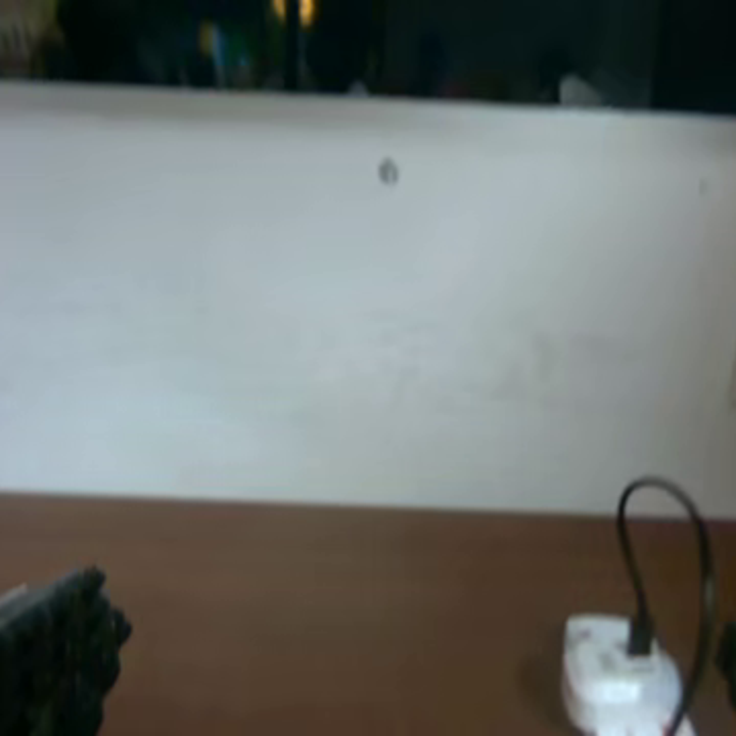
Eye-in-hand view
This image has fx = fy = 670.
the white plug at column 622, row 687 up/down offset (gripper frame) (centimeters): 27.3 down
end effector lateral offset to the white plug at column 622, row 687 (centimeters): 11.4 right
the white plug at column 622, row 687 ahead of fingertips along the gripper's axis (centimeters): 21.3
